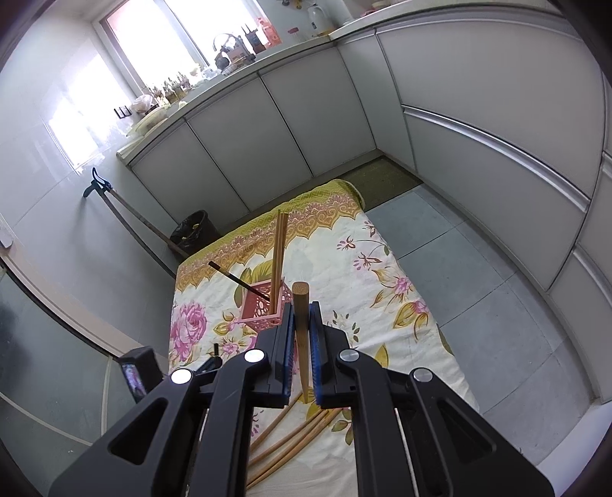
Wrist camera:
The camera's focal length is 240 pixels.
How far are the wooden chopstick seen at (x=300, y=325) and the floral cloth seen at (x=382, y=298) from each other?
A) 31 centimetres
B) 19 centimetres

A

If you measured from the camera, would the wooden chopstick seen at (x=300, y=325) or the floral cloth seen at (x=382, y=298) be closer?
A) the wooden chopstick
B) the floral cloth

A

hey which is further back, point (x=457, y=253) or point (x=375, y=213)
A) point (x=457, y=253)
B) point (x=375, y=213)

B

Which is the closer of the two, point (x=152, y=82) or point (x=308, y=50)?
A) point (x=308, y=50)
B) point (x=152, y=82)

A

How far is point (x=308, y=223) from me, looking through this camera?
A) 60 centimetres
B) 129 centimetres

A

